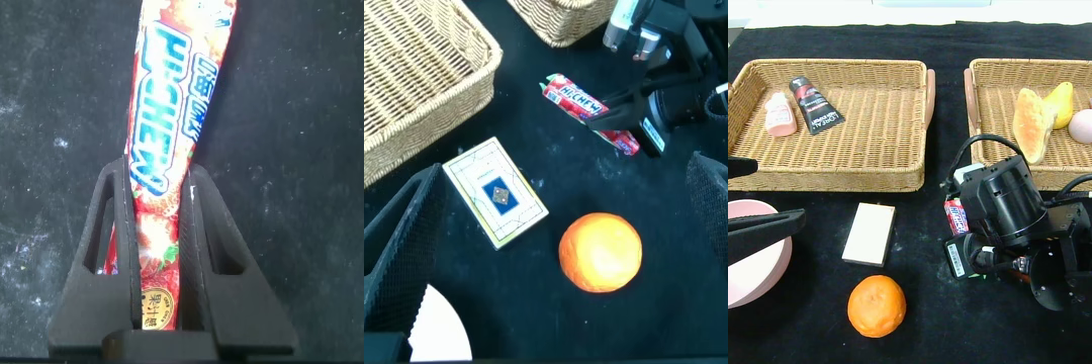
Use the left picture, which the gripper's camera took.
Find the depth of point (x=118, y=241). In mm, please. Tell me briefly.
Answer:
Maybe 93 mm.
Tell me how far into the scene the long red Hi-Chew candy stick at pixel (x=166, y=152) sits, measured from the camera. In mm, please. Tell me briefly.
Answer:
109 mm or so.
i need the depth for point (x=199, y=269)
In mm, please. Answer in a sentence.
Answer:
Its depth is about 89 mm.
What is the distance between the camera and point (x=63, y=94) (mm)? Tell me briefly.
Answer:
Estimated at 120 mm.
In the actual world, the long red Hi-Chew candy stick at pixel (x=166, y=152) is how far from point (x=105, y=104) (mm)? Answer in a sentence.
Answer:
That's roughly 34 mm.
How far does point (x=349, y=54) lie from the point of view of this shot (mm)? Tell me briefly.
Answer:
Estimated at 131 mm.
What's the camera's distance to point (x=152, y=31) (mm)? Tell me briefly.
Answer:
Estimated at 103 mm.
Given 300 mm, is point (x=105, y=104) nearer the camera than that? Answer yes or no.
Answer:
yes
